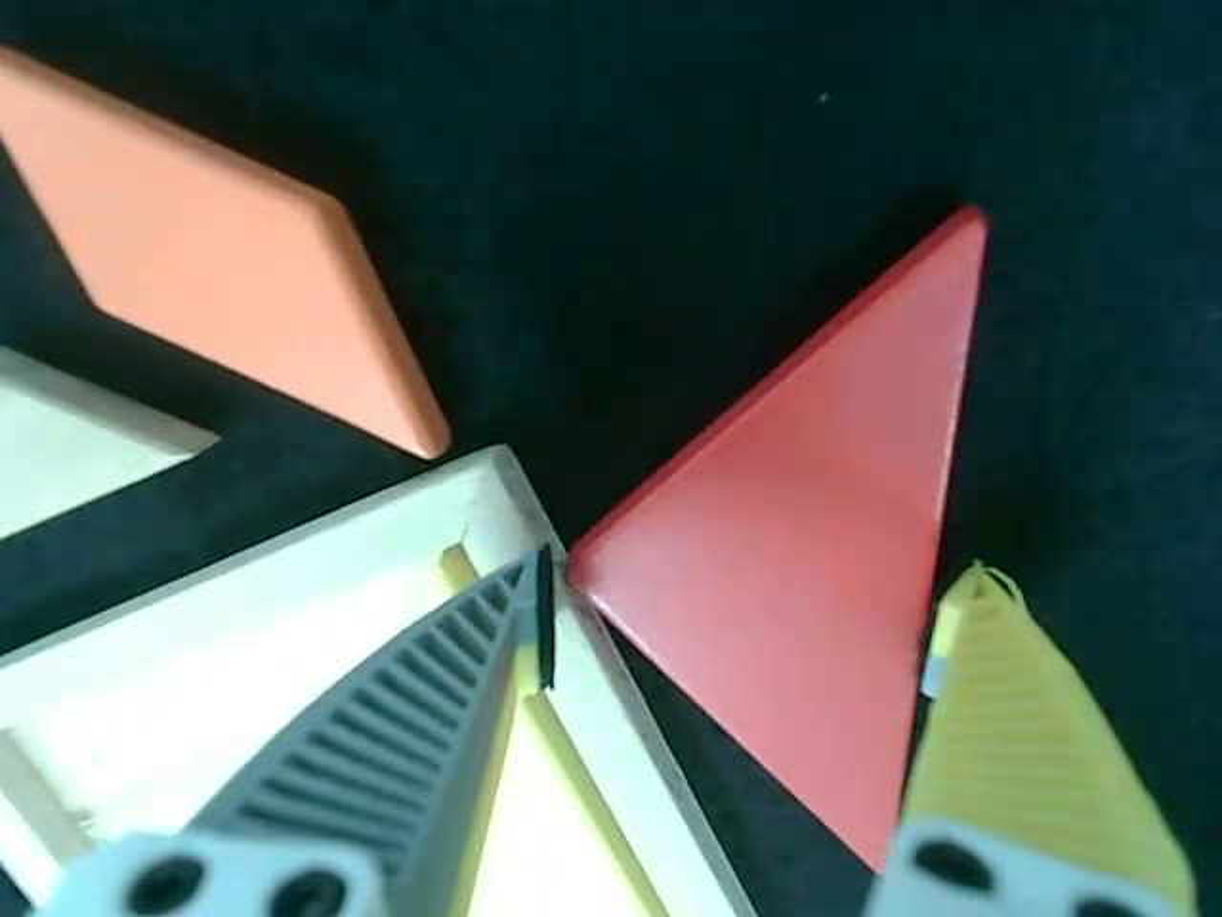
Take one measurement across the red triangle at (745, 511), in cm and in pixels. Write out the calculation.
Real span ≈ 3.9 cm
Opposite edges: (633, 495), (939, 541)
Span in pixels = √((939 − 633)² + (541 − 495)²) = 309 px
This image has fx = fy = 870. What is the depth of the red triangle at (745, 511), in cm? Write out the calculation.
Depth = focal length × real span ÷ span in pixels = 870 × 3.9 ÷ 309 = 11.0 cm
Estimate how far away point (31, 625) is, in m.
0.148
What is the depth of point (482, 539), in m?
0.123
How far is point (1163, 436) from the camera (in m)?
0.111
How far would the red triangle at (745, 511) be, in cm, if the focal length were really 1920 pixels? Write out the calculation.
Depth = focal length × real span ÷ span in pixels = 1920 × 3.9 ÷ 309 = 24.2 cm
